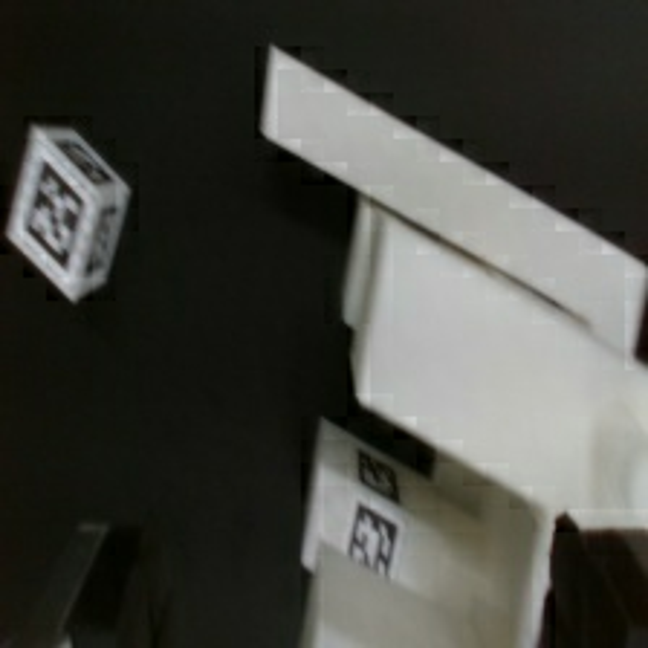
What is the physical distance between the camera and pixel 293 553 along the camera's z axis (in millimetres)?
246

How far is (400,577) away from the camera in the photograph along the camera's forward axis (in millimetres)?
215

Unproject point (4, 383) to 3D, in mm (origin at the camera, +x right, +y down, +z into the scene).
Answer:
(-167, 19, 236)

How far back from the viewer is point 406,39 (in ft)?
0.716

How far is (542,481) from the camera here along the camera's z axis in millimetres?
136

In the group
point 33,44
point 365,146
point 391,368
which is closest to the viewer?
point 391,368

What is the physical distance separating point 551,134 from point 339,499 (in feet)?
0.466

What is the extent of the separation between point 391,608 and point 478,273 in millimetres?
73

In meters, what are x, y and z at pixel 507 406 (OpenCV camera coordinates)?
(0.052, 0.014, 0.134)

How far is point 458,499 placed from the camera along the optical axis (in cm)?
23.8

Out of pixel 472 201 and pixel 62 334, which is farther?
pixel 62 334

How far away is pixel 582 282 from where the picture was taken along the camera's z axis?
201 mm

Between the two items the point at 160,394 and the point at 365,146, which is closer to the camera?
the point at 365,146

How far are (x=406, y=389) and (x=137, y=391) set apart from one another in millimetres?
160

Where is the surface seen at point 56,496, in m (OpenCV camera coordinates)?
(-0.144, 0.053, 0.243)

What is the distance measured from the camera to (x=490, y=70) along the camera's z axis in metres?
0.220

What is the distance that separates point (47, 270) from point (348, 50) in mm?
146

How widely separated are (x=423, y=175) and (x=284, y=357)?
0.088 m

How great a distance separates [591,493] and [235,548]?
0.173 m

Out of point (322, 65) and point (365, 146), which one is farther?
point (322, 65)

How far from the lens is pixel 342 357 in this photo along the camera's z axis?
0.235 metres

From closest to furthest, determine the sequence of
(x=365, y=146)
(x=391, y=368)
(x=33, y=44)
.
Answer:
(x=391, y=368) < (x=365, y=146) < (x=33, y=44)

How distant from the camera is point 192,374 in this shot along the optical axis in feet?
0.773
